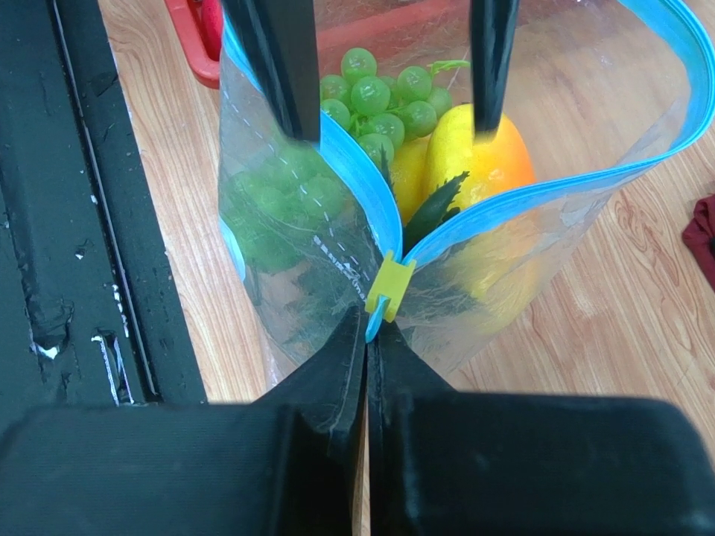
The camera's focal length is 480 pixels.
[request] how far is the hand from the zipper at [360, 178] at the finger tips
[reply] 0.045m
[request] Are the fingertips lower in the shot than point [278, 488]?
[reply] no
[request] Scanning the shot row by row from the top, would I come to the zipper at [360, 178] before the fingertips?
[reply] yes
